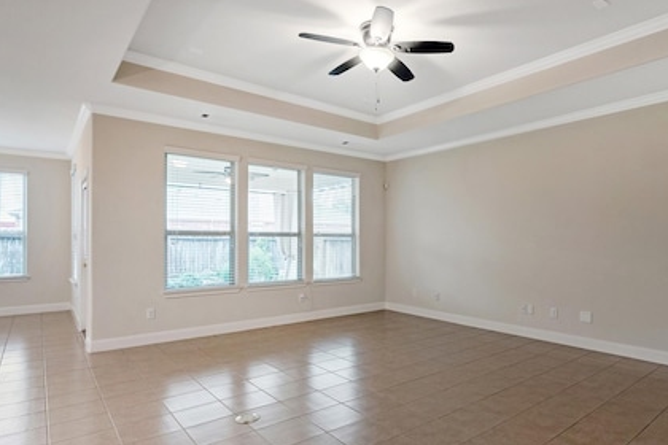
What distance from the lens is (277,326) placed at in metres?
6.22

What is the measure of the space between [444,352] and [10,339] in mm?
5379

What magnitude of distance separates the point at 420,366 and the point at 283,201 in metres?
3.38

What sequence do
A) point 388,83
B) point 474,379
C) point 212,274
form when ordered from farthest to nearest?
point 212,274 → point 388,83 → point 474,379

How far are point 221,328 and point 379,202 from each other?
327 centimetres

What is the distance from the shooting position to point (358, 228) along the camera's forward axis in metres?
7.21

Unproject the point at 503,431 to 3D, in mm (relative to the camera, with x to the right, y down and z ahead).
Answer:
(1140, 1400, 2663)

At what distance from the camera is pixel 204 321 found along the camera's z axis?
577cm

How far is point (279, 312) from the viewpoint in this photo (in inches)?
250

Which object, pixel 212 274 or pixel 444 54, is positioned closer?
pixel 444 54

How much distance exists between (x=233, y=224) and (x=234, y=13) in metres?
3.15

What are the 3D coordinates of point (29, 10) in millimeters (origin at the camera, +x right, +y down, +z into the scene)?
(-1909, -1362, 3133)

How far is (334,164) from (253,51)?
9.77 feet

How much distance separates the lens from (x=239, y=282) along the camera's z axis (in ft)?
19.8

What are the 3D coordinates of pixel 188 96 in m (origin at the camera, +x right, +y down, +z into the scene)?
(-1.45, -1.31, 4.76)

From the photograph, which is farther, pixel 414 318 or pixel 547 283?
pixel 414 318

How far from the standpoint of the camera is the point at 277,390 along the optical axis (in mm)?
3678

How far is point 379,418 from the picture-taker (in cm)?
299

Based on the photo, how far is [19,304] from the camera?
783 cm

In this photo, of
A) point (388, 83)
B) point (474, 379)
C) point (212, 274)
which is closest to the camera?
point (474, 379)

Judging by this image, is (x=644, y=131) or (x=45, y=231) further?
(x=45, y=231)

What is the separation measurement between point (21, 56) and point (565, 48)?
4.60 metres

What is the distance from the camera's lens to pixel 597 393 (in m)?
3.19
